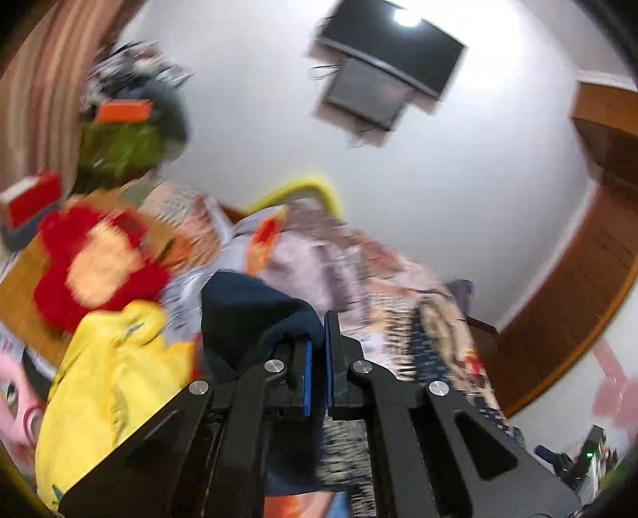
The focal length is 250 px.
<question>How far is the bedsheet at (359, 263) from where the picture was taken? Give it in m. Answer in a sentence.</question>
<answer>In this image, the depth of the bedsheet at (359, 263) is roughly 0.66 metres.</answer>
<question>Let me know how far beyond the spot at (127, 362) the spot at (299, 66) sits along the viewing direction. Give it in m. Answer in a sentence.</question>
<answer>Subtracting the depth of the spot at (127, 362) from that of the spot at (299, 66) gives 0.81 metres.</answer>
<question>The spot at (266, 200) is how far from the camera? Give it in m. Answer in a sentence.</question>
<answer>Measured from the camera, the spot at (266, 200) is 1.42 metres away.</answer>
<question>I'm wondering how far the bedsheet at (359, 263) is from the spot at (319, 196). Give it in m. Answer in a sentence.</question>
<answer>A straight line from the spot at (319, 196) to the bedsheet at (359, 263) would be 0.82 metres long.</answer>
<question>quick q: the spot at (312, 203) under 1 metre from the cam?</question>
<answer>No.</answer>
